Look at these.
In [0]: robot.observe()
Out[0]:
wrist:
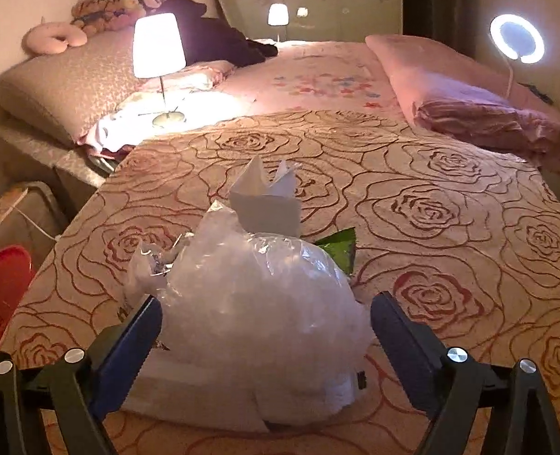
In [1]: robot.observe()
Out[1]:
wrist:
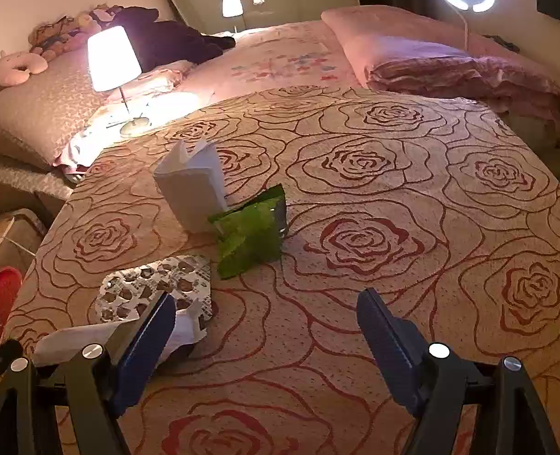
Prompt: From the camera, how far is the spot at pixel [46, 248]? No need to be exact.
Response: That's 239 mm.

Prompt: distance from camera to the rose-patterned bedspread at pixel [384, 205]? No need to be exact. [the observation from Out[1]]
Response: It's about 217 mm away.

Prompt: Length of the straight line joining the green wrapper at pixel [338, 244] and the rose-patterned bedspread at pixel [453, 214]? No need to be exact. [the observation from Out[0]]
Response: They're about 138 mm apart.

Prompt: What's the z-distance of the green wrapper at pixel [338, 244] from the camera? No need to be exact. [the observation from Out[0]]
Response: The camera is 185 mm from the green wrapper at pixel [338, 244].

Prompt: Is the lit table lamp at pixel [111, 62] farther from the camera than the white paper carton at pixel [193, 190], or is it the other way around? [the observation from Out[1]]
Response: The lit table lamp is the farther one.

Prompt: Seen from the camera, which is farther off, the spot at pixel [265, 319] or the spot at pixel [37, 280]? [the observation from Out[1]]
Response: That would be the spot at pixel [37, 280].

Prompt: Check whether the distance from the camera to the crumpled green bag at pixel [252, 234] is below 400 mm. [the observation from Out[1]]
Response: Yep.

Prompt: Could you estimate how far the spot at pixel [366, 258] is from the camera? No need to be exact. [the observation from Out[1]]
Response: The camera is 186 mm from the spot at pixel [366, 258].

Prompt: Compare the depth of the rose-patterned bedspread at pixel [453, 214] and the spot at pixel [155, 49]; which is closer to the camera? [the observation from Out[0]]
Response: The nearer one is the rose-patterned bedspread at pixel [453, 214].

